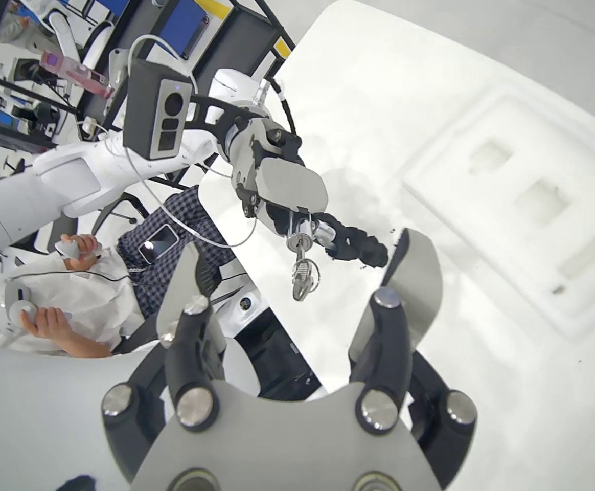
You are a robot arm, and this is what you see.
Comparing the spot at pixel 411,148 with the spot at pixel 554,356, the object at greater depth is the spot at pixel 411,148.
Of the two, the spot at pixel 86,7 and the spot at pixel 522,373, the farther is the spot at pixel 86,7.
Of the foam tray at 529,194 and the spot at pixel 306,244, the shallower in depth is the spot at pixel 306,244.
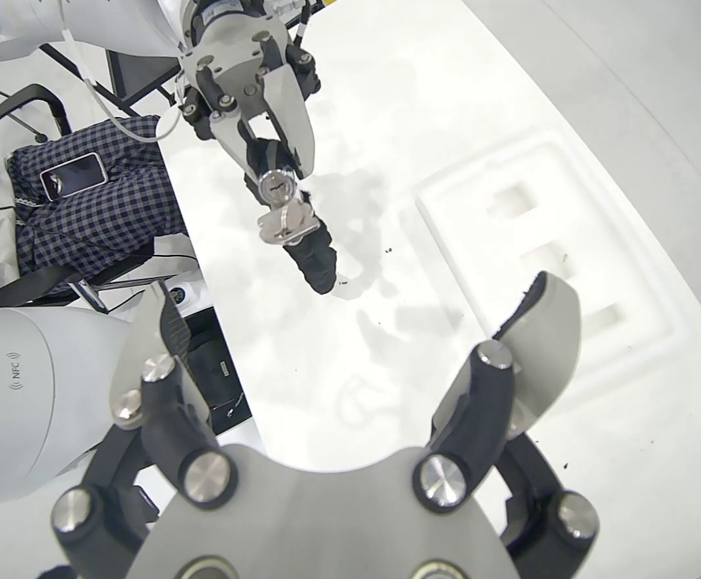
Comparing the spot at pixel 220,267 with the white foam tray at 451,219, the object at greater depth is the spot at pixel 220,267.
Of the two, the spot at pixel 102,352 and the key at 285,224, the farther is the spot at pixel 102,352.
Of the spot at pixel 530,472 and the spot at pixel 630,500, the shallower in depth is the spot at pixel 530,472.
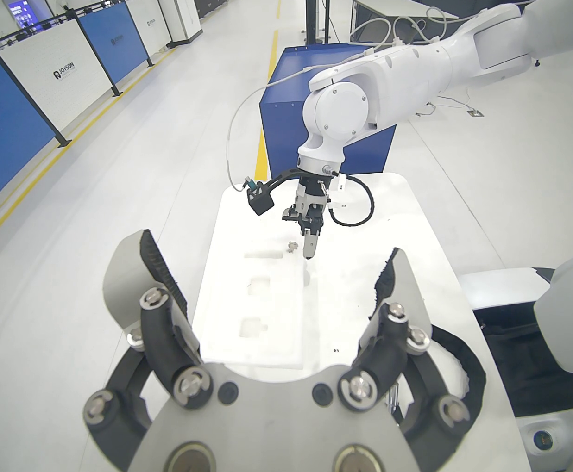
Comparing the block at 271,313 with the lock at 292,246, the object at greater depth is the lock.
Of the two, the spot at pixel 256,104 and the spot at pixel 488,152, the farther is the spot at pixel 256,104.
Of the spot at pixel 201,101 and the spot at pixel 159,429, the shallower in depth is the spot at pixel 159,429.
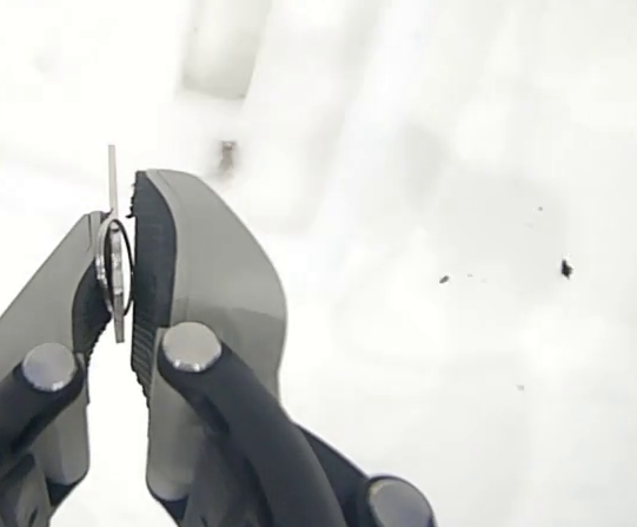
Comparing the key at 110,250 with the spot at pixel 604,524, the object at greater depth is the spot at pixel 604,524.
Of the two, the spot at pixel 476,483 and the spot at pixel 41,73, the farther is the spot at pixel 476,483.
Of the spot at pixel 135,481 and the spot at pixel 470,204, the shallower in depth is the spot at pixel 470,204.
